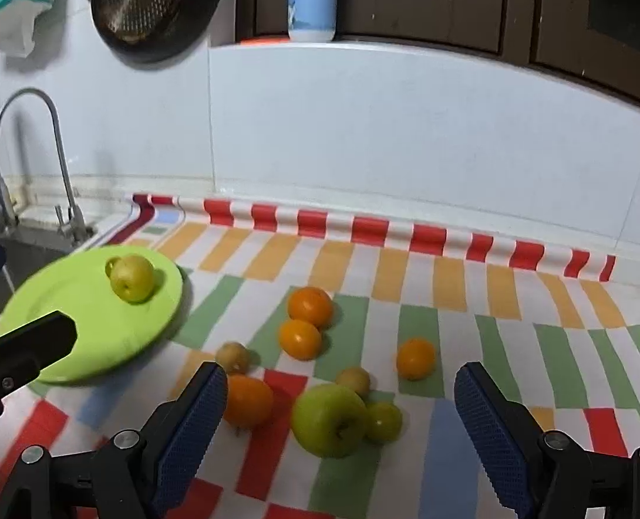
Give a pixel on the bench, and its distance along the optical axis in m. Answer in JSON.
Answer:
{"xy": [629, 362], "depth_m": 0.264}

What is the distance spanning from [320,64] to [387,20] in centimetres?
12.0

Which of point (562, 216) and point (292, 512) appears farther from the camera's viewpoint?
point (562, 216)

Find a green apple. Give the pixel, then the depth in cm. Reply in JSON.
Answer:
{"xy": [329, 419], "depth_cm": 20.1}

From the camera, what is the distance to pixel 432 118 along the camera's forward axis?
0.384 m

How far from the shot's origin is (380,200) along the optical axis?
451 millimetres

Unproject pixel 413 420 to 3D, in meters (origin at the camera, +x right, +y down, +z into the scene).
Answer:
(0.068, 0.119, 0.242)

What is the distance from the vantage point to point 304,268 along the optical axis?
1.355ft

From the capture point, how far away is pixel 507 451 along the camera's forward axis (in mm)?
69

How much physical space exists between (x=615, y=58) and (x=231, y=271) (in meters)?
0.591

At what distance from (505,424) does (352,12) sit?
1.600 feet

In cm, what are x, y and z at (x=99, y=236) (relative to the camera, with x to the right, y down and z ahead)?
(-33.7, -3.6, 47.9)

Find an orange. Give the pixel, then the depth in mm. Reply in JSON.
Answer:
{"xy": [249, 399], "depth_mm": 223}

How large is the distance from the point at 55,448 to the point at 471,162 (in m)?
0.509

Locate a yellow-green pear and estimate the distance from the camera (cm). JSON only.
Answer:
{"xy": [132, 277], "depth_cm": 32.1}

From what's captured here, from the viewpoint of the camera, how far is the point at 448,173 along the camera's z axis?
16.29 inches

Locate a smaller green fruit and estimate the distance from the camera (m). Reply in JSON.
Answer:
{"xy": [383, 421], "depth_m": 0.221}

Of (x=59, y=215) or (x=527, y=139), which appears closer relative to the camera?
(x=527, y=139)

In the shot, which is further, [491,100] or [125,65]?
[125,65]

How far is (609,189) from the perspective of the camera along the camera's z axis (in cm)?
35.7

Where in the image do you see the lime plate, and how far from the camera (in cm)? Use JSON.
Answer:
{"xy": [97, 326], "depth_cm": 30.6}

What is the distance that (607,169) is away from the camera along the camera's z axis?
34.6 centimetres

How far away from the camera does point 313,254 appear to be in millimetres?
442
